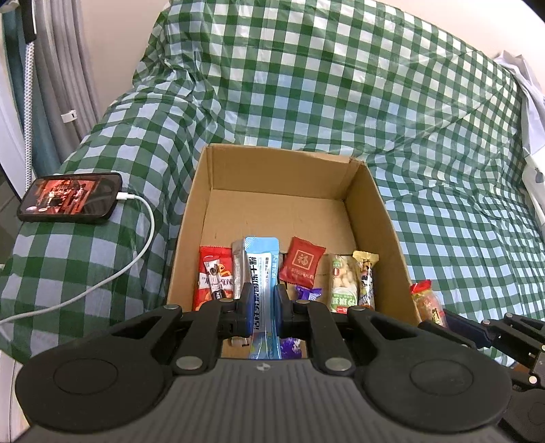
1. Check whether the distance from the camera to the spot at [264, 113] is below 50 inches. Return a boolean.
True
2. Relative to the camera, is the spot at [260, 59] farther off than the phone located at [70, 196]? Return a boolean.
True
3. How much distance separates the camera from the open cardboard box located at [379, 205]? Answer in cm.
It's 35.9 centimeters away.
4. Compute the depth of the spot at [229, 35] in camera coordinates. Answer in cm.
About 46.7 centimeters from the camera.
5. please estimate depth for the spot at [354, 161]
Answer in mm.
Close to 411 millimeters.
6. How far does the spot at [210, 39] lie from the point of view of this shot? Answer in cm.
46.3 centimeters from the camera.
